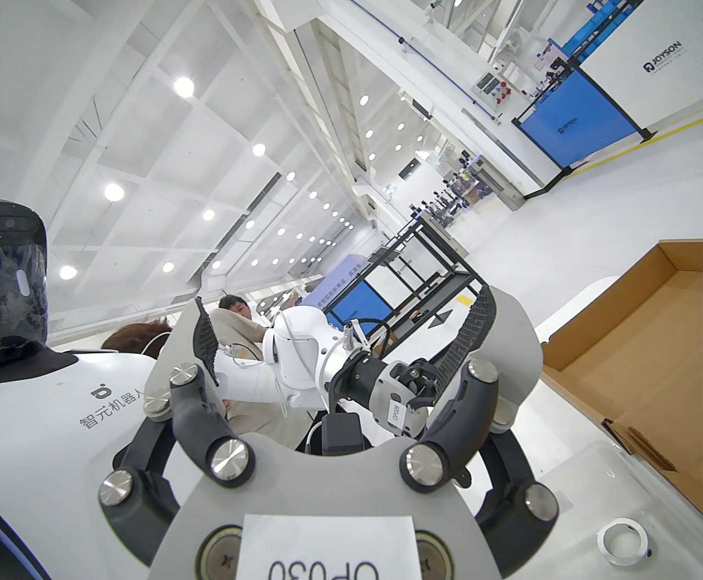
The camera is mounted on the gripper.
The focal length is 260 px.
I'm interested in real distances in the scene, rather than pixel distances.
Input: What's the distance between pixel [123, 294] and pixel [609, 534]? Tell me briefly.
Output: About 5.29 m.
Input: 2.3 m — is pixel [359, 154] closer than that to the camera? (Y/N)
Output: N
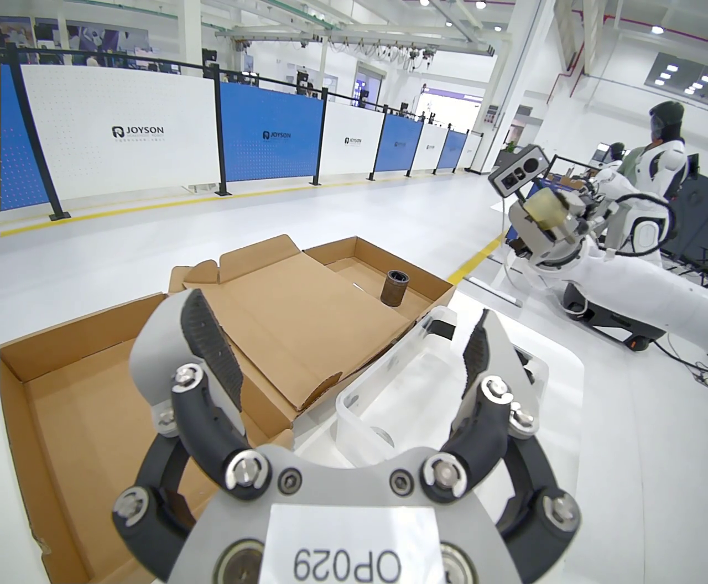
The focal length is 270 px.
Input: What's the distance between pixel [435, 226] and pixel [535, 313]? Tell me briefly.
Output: About 1.71 m.
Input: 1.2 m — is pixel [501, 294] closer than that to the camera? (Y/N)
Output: N
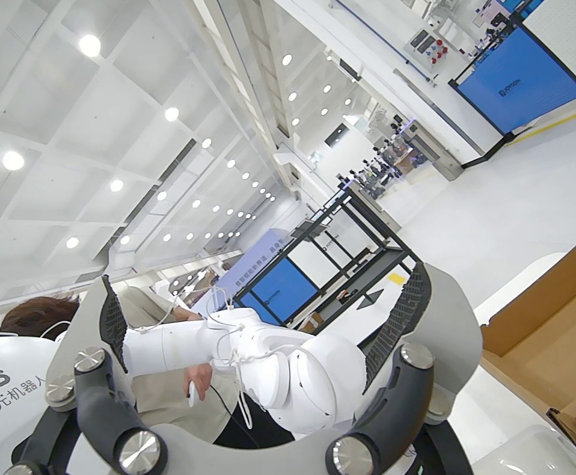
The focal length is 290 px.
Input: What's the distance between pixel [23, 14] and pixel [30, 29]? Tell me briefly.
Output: About 0.12 m.
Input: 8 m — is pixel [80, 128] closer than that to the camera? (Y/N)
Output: Y
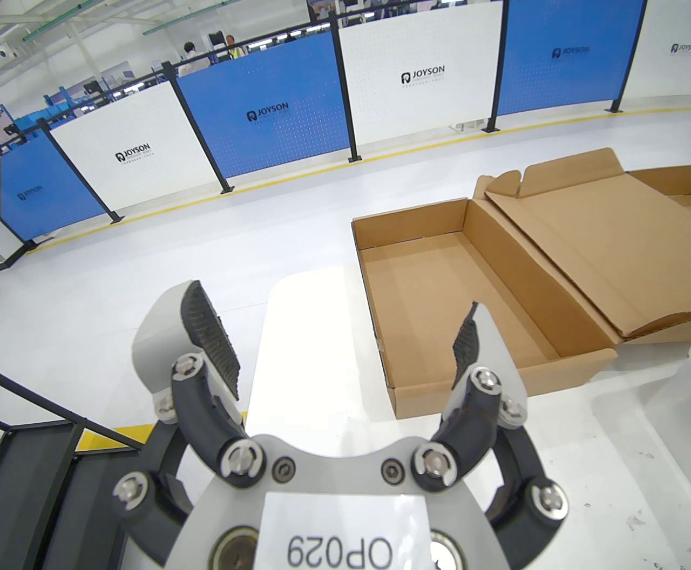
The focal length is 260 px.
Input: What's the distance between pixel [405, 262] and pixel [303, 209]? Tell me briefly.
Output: About 1.86 m.
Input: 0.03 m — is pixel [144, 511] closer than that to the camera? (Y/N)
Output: N
